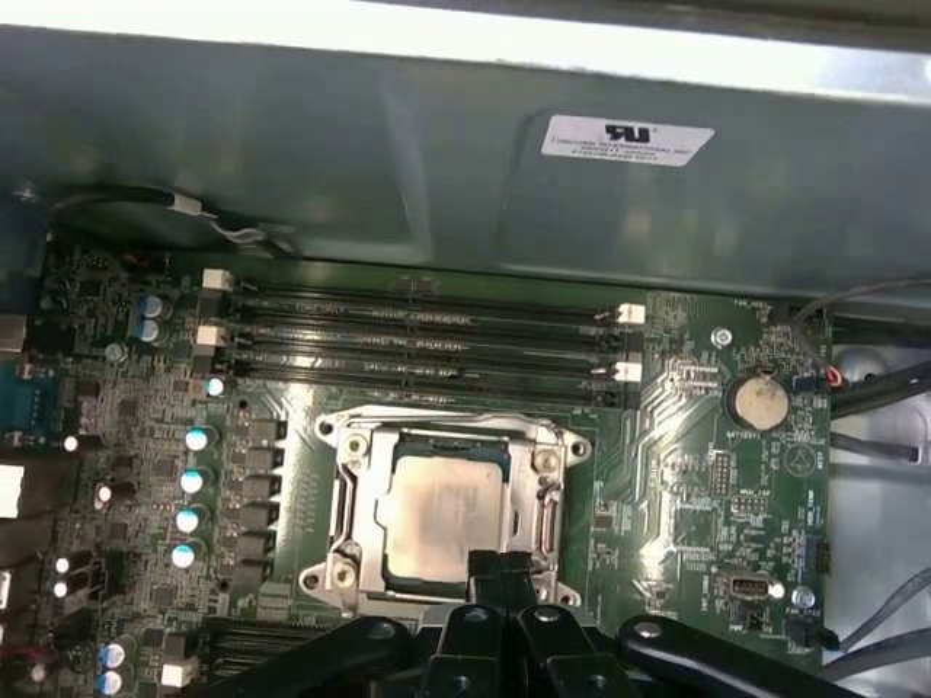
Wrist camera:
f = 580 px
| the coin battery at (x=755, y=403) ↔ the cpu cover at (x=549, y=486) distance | 3.2 inches. |
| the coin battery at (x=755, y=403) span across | 0.9 inches. |
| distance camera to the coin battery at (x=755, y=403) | 8.3 inches. |
